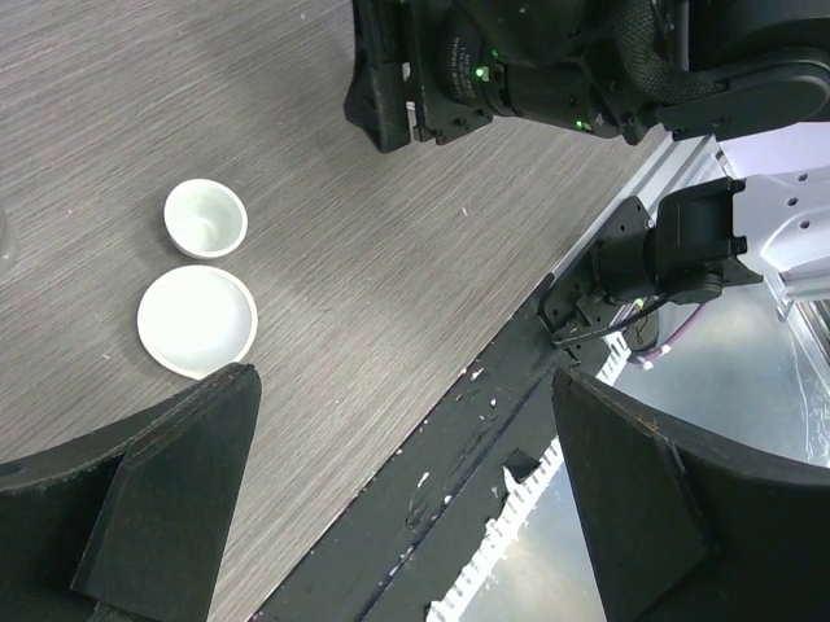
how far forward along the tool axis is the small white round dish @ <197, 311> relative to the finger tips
11.3 centimetres
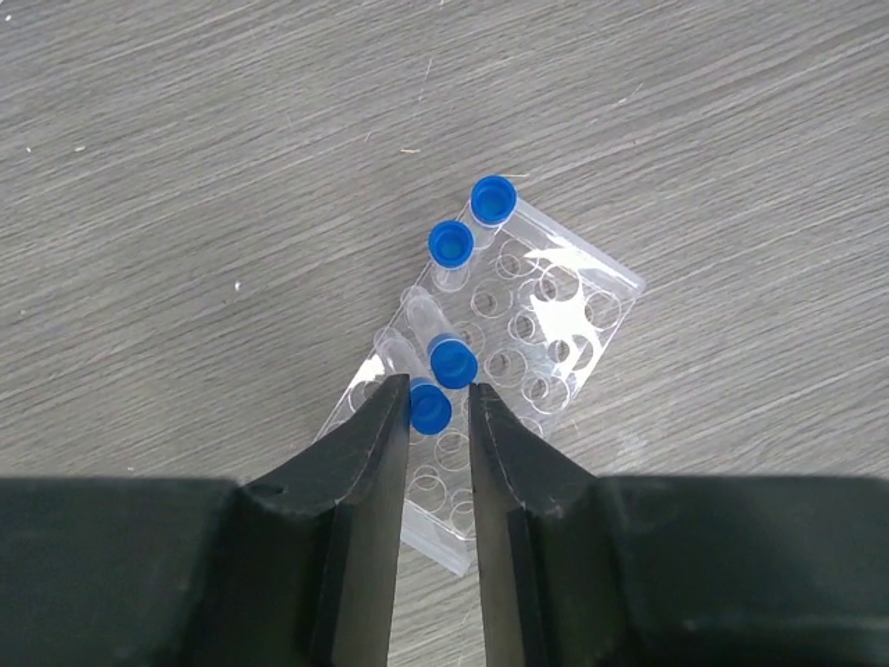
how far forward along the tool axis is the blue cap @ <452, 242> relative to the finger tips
4.1 centimetres
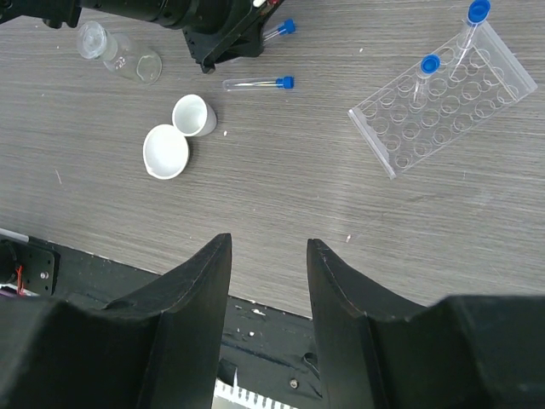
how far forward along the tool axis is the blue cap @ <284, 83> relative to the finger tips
24.5 centimetres
